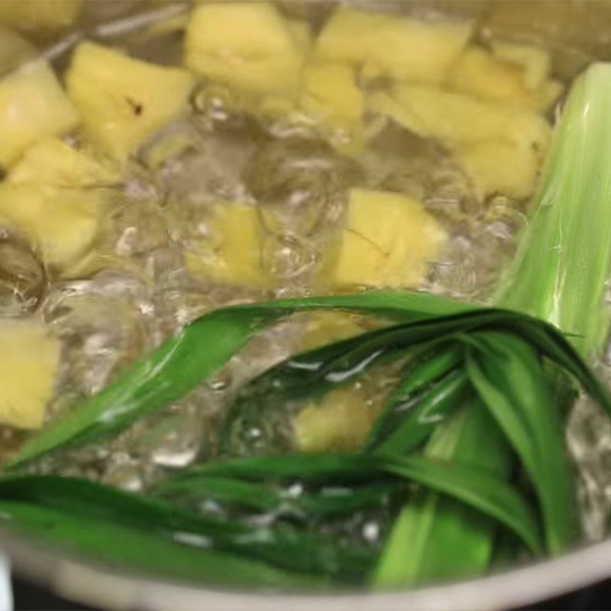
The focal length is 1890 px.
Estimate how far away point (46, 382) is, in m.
0.44
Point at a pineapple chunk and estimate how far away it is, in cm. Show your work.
Pixel: (460, 117)
Opposite edges: (369, 101), (549, 133)
Span in pixels = sqrt((549 - 369)^2 + (133 - 101)^2) = 183 px
Physical span ≈ 5.0 cm
Depth = focal length * physical span / span in pixels = 1890 * 5.0 / 183 = 51.6 cm
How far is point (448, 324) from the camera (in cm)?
40.6
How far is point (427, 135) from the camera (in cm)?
51.9
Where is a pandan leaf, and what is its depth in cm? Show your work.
Pixel: (528, 425)
Opposite edges: (491, 333), (573, 541)
Span in pixels = sqrt((573 - 491)^2 + (541 - 333)^2) = 224 px
Physical span ≈ 4.6 cm
Depth = focal length * physical span / span in pixels = 1890 * 4.6 / 224 = 38.8 cm
